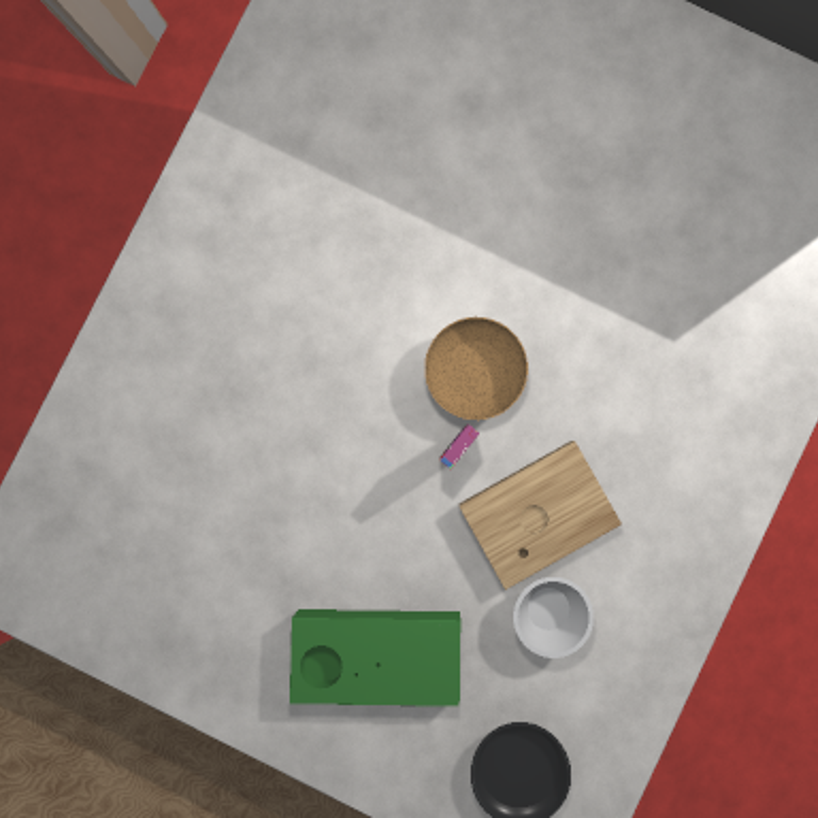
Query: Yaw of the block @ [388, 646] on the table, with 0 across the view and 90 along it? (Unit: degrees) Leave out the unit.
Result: 1
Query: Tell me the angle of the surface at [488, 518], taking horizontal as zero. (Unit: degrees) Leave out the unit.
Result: 0
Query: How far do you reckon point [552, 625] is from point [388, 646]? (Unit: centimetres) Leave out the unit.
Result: 18.0
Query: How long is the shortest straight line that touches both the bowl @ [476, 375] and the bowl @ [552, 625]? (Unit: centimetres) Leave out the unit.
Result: 17.7
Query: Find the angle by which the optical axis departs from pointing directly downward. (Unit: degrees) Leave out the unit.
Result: 4
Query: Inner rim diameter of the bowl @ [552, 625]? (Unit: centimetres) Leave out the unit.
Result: 7.4
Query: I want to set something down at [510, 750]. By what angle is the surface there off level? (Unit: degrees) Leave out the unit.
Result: 0
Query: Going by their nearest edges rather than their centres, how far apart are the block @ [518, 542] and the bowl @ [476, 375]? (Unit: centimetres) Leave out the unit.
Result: 6.5
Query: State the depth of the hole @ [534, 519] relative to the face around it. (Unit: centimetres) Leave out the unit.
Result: 0.4
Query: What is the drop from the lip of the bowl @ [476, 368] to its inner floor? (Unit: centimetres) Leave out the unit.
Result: 3.1
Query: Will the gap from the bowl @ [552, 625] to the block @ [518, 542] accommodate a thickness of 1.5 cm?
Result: no
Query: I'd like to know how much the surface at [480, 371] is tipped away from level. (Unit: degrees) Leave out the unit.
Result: 0
